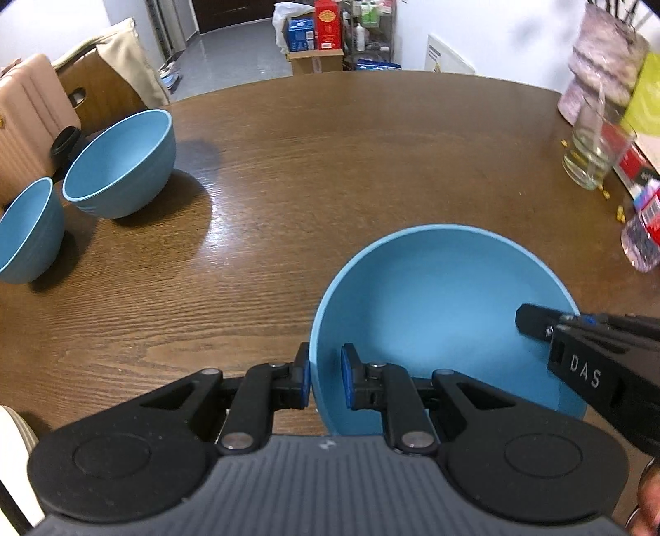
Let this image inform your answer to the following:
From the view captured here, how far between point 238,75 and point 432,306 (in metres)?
2.651

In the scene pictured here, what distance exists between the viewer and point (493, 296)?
16.9 centimetres

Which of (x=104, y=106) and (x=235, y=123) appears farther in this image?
(x=104, y=106)

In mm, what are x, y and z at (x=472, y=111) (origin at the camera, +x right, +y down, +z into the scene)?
(204, -235, 364)

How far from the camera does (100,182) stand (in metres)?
0.290

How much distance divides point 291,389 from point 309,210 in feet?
0.681

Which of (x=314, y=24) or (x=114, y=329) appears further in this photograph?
(x=314, y=24)

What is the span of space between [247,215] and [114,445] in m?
0.251

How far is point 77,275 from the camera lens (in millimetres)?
258

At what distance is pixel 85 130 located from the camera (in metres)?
0.499

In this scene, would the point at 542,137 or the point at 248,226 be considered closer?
the point at 248,226

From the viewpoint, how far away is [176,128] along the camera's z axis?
0.376 metres

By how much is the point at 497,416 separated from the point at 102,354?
0.290 meters

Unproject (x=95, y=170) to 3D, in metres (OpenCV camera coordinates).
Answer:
(-0.288, -0.128, 0.282)

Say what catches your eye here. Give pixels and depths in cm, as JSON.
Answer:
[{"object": "brown wooden table", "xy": [330, 165], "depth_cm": 30.7}]

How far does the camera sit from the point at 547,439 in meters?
0.049

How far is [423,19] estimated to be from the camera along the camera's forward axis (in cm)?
99.1

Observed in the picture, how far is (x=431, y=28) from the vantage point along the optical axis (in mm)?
955
